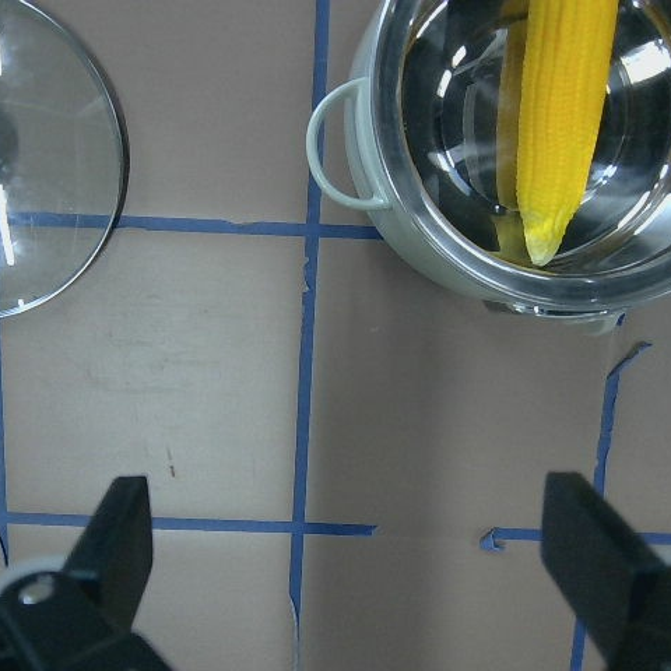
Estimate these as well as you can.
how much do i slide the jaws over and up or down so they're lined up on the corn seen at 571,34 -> right 14.1 centimeters, up 16.2 centimeters
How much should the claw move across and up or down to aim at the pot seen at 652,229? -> right 20.1 centimeters, up 5.0 centimeters
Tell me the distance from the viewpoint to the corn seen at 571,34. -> 37.8 centimeters
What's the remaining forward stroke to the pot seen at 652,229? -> 26.3 centimeters
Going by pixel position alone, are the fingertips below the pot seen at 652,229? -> yes
